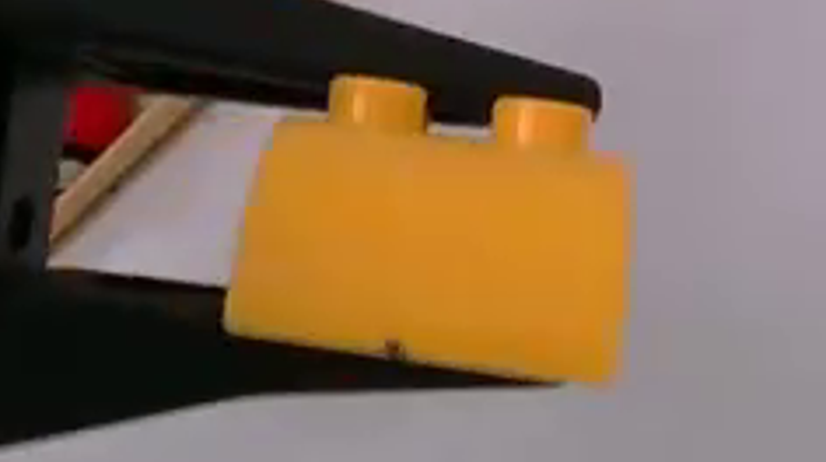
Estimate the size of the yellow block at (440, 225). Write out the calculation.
Physical size ≈ 3.5 cm
Opposite edges: (248, 197), (629, 253)
Size in the image = √((629 − 248)² + (253 − 197)²) = 385 px
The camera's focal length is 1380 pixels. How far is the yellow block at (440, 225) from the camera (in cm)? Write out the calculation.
Distance from the camera = focal length × physical size / size in the image = 1380 × 3.5 / 385 = 12.5 cm
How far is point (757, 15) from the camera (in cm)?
31.5
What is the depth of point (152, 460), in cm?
39.4
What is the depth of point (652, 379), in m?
0.291
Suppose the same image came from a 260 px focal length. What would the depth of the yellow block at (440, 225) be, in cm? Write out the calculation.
Distance from the camera = focal length × physical size / size in the image = 260 × 3.5 / 385 = 2.4 cm
